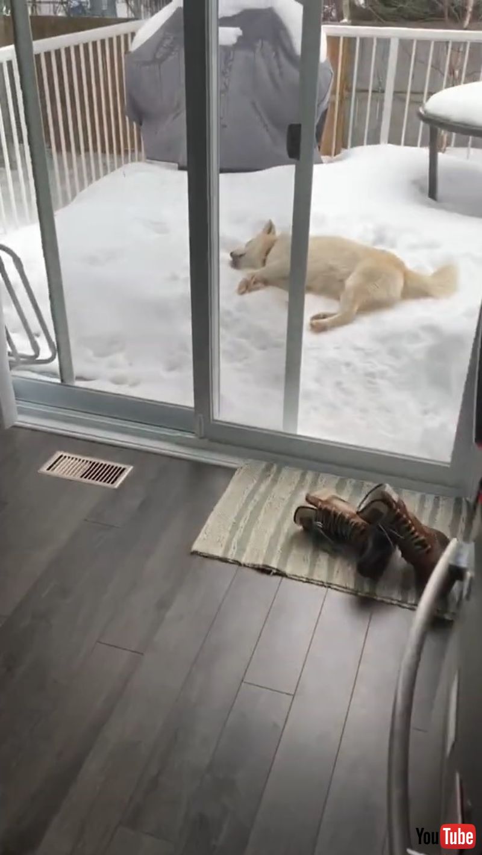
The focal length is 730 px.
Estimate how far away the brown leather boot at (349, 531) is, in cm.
187.1
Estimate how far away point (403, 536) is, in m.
1.786
